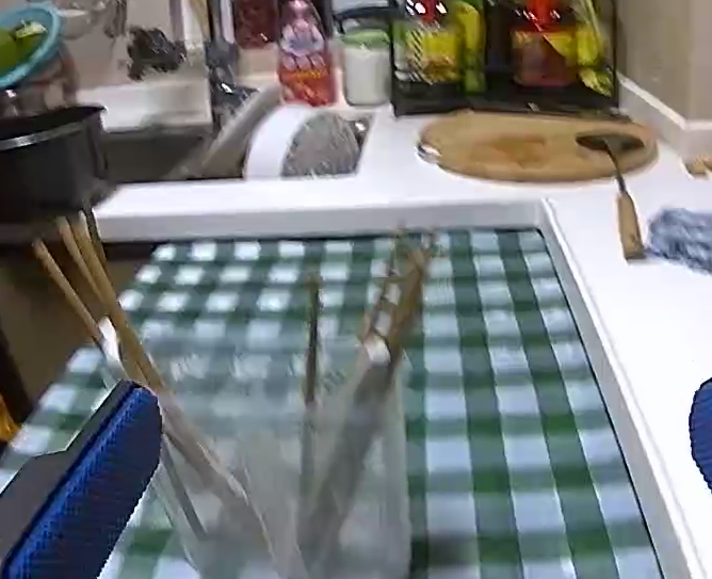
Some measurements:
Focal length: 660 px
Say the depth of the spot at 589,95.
~1066 mm
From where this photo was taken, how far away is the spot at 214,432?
~323 mm
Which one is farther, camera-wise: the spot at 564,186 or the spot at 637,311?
the spot at 564,186
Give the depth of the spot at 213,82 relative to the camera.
~1160 mm
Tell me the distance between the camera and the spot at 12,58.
~1093 mm
